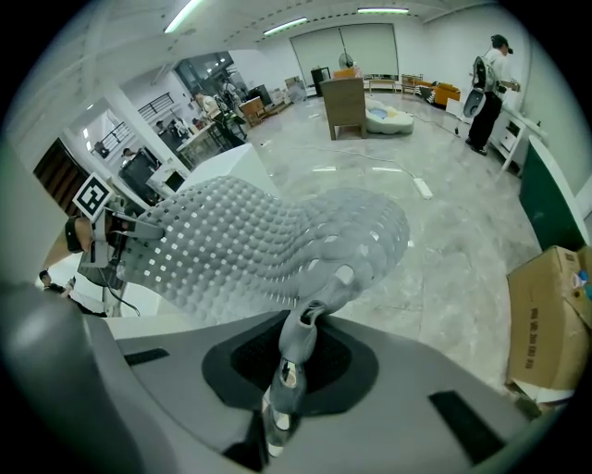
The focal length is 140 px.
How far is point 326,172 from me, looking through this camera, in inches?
Roughly 51.6 inches from the viewpoint.
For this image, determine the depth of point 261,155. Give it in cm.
Close to 203.9 centimetres.
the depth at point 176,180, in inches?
Roughly 66.1 inches from the viewpoint.
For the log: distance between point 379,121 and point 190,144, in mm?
It's about 3210 millimetres.
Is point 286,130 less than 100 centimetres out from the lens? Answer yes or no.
no
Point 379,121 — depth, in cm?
I'd say 122.2 centimetres.
